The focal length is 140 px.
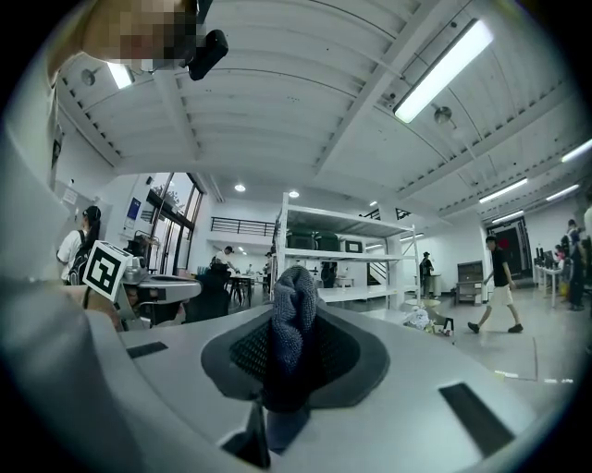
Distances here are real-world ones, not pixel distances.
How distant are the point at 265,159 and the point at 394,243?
2.53 m

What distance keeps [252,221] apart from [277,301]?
24.787ft

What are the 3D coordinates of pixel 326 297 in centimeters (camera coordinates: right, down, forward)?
(27.5, 57.0, 120.4)

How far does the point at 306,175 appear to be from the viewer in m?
2.11

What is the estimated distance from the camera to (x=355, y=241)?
159.2 centimetres

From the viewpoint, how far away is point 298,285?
0.09 m

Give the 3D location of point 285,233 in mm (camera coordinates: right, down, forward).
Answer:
(-104, -23, 1244)

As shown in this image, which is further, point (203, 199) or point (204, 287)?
point (203, 199)

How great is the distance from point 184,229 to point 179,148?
472.5 centimetres

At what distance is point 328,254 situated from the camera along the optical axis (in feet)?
4.27

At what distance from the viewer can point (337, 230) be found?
202.4cm

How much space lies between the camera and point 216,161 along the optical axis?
176.1 cm

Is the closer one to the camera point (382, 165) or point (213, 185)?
point (382, 165)

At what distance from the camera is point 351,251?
5.071 ft

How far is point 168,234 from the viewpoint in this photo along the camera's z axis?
3.85 metres

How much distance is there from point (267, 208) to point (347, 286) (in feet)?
18.24

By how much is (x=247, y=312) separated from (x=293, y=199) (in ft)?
17.90

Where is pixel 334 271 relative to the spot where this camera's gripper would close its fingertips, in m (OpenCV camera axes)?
(1.340, 1.207, 4.704)

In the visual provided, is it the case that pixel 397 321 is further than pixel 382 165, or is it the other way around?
pixel 382 165

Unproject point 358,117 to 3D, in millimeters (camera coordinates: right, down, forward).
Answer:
(614, -1183, 1082)

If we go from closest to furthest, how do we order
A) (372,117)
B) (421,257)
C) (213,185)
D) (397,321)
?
(372,117)
(397,321)
(421,257)
(213,185)

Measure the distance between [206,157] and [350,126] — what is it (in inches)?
78.27

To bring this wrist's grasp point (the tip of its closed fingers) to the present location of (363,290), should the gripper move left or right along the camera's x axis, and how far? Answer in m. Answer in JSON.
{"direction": "right", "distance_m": 0.801}

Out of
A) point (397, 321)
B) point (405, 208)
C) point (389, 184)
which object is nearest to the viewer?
point (397, 321)

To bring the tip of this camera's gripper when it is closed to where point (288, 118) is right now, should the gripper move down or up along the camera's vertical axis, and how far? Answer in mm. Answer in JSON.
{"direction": "up", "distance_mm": 1415}

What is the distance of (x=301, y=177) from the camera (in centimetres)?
208.1

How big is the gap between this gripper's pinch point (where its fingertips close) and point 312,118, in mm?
1873
